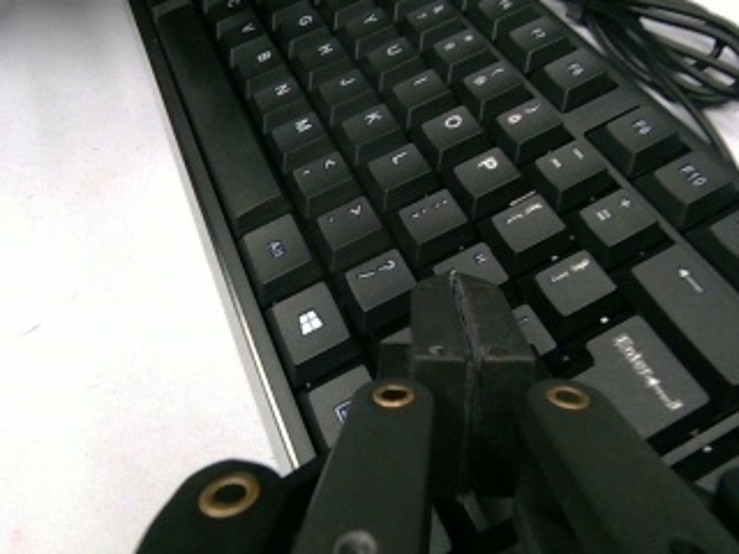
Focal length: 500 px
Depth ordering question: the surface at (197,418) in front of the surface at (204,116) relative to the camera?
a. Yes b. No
a

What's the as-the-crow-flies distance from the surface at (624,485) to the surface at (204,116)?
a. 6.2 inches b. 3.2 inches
a

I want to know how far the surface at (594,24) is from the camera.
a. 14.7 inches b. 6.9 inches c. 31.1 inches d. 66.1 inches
b

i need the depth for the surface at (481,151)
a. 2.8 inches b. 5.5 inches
b

